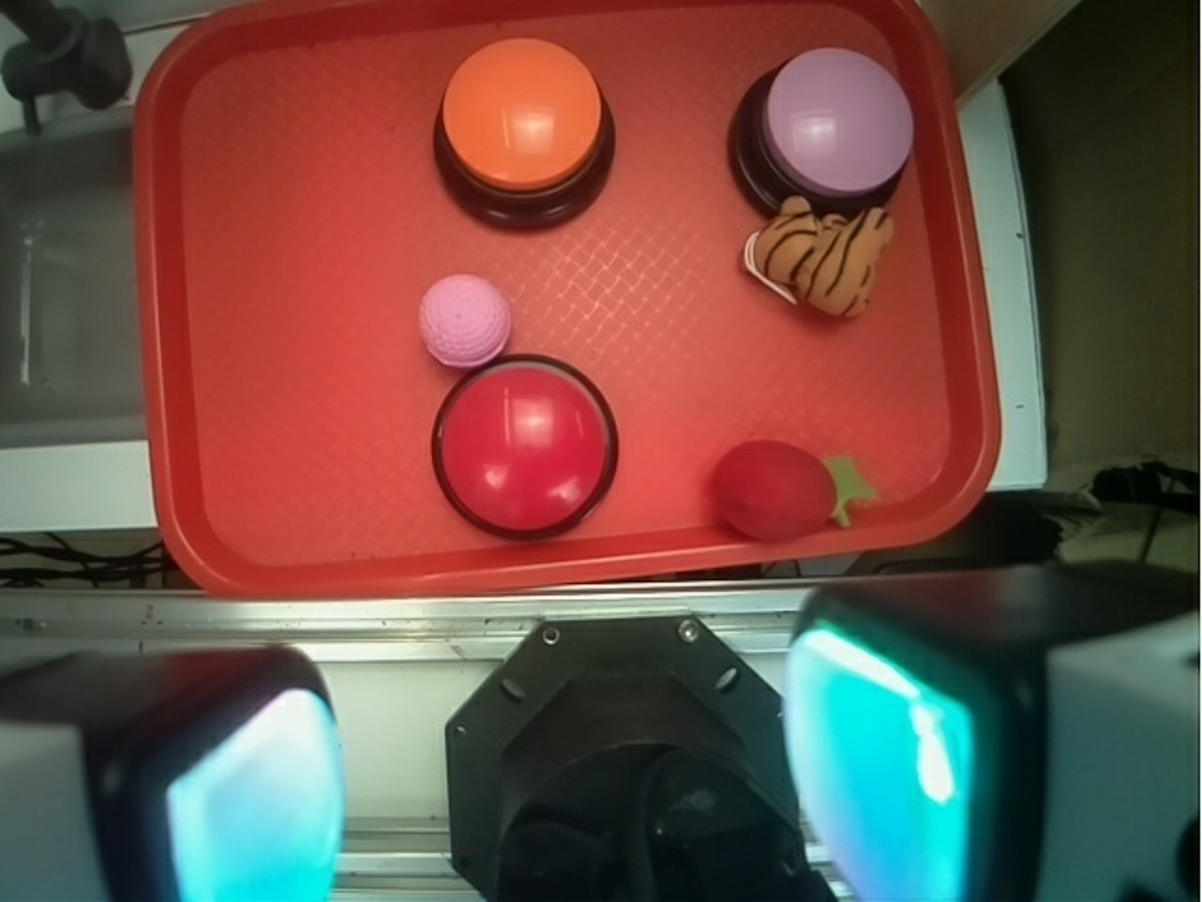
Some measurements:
Comparing the small pale pink knitted ball with the orange-topped button seen at x=524, y=113, the longer one in reality is the orange-topped button.
In this photo, the way the orange-topped button seen at x=524, y=113 must go, left or right, to reach the striped orange plush is right.
With the camera unmoved, the horizontal direction the pink button seen at x=836, y=123 must move in to be centred is left.
The way the red strawberry-like toy must go, vertically in the frame, to land at the pink button seen at x=836, y=123 is up.
Answer: to be horizontally centred in the photo, the red tray seen at x=284, y=282 moves right.
